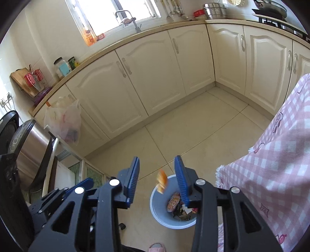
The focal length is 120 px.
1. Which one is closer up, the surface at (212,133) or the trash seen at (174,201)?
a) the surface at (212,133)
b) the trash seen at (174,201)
b
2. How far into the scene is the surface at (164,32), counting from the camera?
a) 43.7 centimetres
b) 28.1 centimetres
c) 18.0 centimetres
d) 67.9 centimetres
d
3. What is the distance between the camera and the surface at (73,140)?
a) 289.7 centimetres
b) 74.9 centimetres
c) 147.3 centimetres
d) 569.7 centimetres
b
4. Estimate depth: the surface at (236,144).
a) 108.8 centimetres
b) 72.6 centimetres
b
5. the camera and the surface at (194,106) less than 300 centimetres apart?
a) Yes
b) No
a
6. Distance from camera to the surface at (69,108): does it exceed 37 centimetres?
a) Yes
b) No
a
